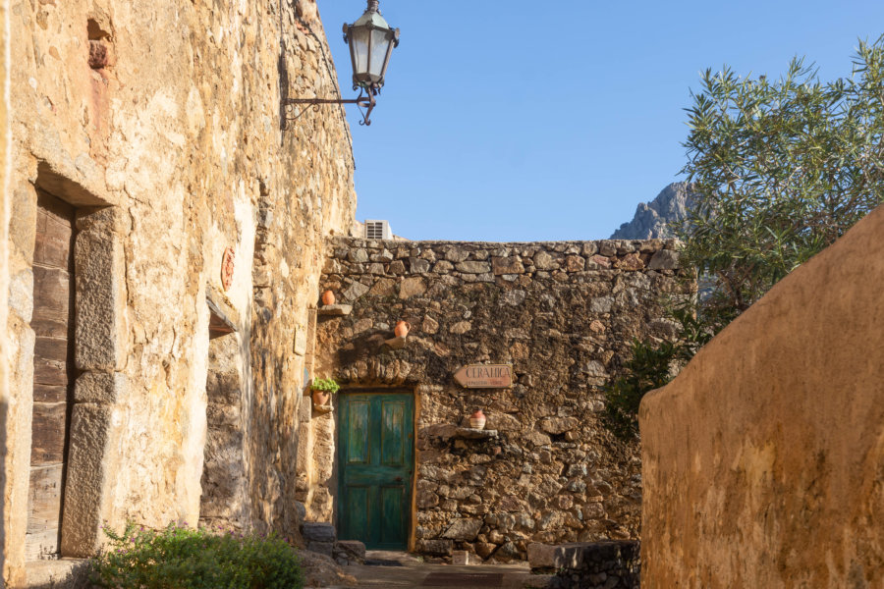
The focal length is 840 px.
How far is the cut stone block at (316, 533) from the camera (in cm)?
710.9
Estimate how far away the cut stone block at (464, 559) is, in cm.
810.2
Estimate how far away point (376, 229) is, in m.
11.086
